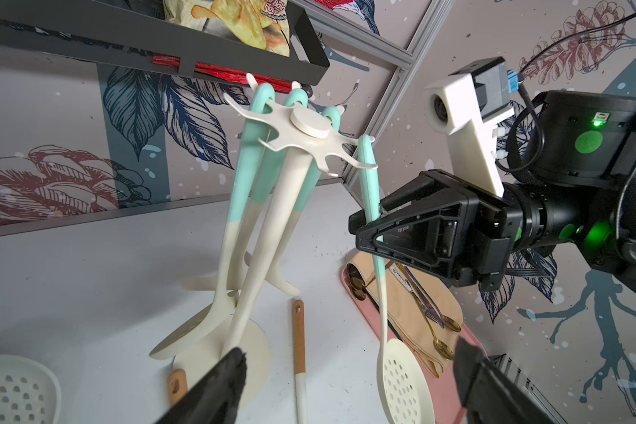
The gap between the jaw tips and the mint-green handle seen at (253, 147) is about 138 millimetres.
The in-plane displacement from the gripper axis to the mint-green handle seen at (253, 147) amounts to 67 millimetres left and 50 millimetres up.
